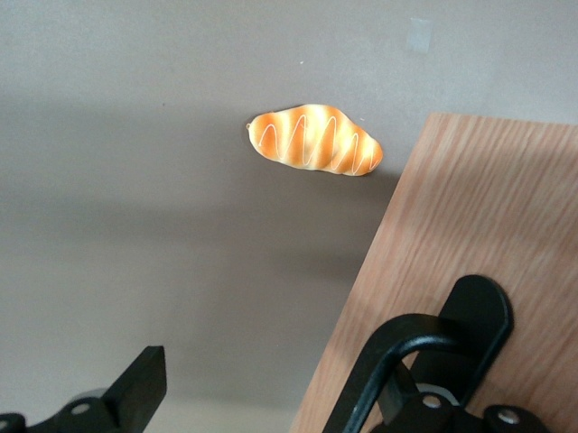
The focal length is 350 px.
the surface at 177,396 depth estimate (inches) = 17.4
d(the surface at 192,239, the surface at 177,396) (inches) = 8.6
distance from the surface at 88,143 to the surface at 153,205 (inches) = 3.2
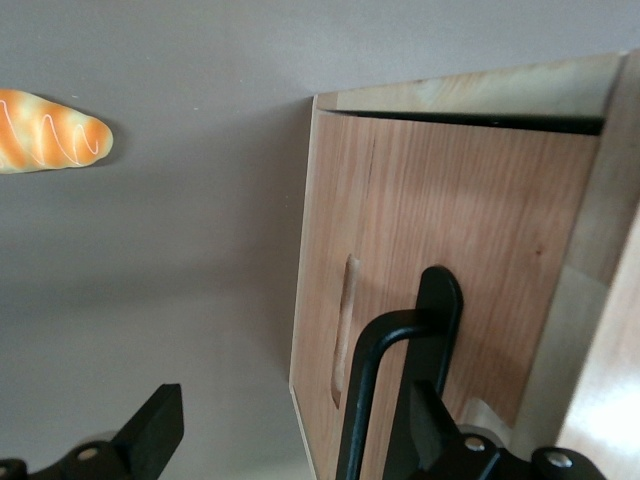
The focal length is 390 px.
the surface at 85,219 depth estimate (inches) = 14.1
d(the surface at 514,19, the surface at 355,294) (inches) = 13.8
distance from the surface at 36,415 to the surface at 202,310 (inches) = 8.0
